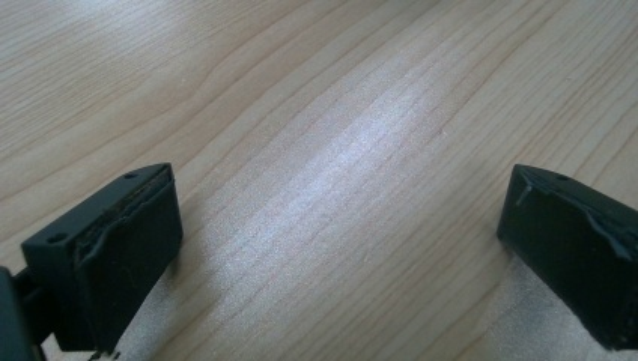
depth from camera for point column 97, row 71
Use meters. Roughly 0.119 meters from the viewpoint.
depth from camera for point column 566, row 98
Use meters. Roughly 0.120 meters from the viewpoint.
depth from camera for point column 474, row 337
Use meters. Roughly 0.089 meters from the viewpoint.
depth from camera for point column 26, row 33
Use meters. Roughly 0.125 meters from the viewpoint.
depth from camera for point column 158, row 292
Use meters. Roughly 0.091 meters from the viewpoint.
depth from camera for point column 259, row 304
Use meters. Roughly 0.091 meters from the viewpoint.
